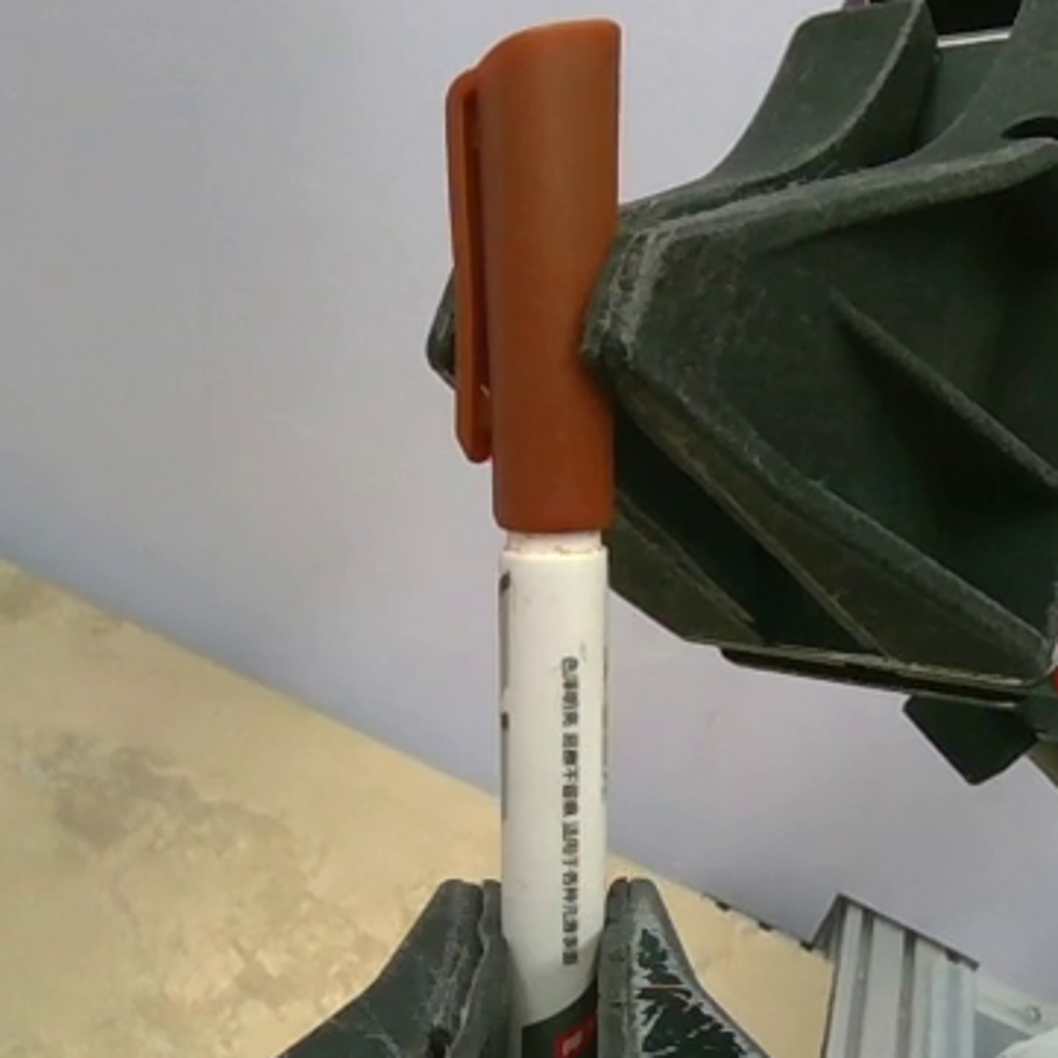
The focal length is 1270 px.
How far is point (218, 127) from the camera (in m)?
0.693
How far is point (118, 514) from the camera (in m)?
0.812
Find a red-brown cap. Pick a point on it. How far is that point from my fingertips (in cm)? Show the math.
Where the fingertips would meet: pixel (564, 903), depth ~ 14.8 cm
Red-brown cap: pixel (534, 98), depth ~ 10.2 cm
Ahead = object depth - fingertip depth = 10.2 - 14.8 = -4.6 cm
Right of the fingertips ~ 0.0 cm
Down from the fingertips ~ -7.3 cm
Straight-line distance = sqrt(ahead**2 + right**2 + down**2) = sqrt((-4.6)**2 + 0.0**2 + (-7.3)**2) = 8.6 cm
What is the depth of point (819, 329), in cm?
13.0
